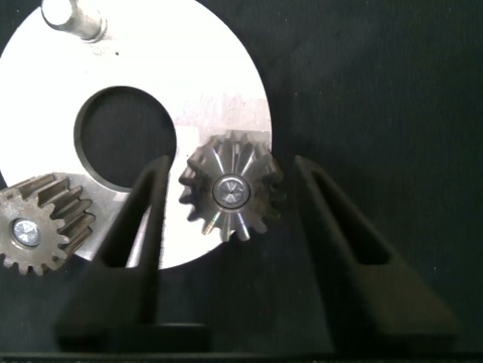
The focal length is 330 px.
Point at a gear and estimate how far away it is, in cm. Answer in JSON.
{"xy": [38, 221], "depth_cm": 13.9}
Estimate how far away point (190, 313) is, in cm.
18.5
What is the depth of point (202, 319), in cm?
18.6
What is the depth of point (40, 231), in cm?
14.0
